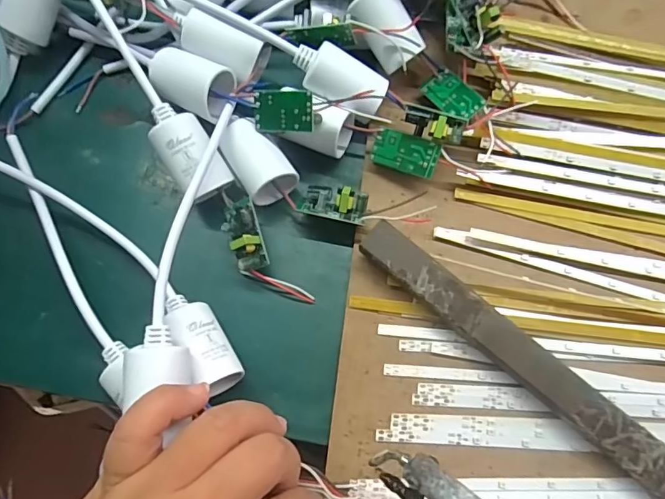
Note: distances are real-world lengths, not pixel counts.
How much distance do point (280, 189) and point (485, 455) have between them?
0.594 ft

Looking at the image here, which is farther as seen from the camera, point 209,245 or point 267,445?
point 209,245

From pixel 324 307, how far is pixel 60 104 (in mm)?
206

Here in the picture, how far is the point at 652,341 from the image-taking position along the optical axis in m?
0.24

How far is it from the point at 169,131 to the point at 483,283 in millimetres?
188

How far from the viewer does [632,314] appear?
25.1 centimetres

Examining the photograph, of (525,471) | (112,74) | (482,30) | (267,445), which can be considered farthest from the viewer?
(112,74)

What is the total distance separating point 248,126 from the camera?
0.885 feet

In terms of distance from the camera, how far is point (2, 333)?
272 mm

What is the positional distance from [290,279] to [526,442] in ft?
0.50

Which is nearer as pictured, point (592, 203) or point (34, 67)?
point (592, 203)

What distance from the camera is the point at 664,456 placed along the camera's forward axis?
21.6 centimetres

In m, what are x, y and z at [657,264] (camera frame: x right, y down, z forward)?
(0.185, 0.008, 0.261)

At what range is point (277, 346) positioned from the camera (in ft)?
0.86

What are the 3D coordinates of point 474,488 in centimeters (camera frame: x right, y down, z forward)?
(7.2, 12.0, 23.1)

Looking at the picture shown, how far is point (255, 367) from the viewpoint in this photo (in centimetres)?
25.9

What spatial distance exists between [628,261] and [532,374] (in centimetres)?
9.2

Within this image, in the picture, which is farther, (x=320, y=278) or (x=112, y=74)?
(x=112, y=74)

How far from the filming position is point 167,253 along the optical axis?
0.23 m

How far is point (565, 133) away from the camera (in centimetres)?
27.3

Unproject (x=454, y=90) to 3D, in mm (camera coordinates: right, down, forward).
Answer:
(73, -93, 283)

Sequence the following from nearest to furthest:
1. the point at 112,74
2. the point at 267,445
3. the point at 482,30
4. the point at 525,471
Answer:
the point at 267,445, the point at 525,471, the point at 482,30, the point at 112,74
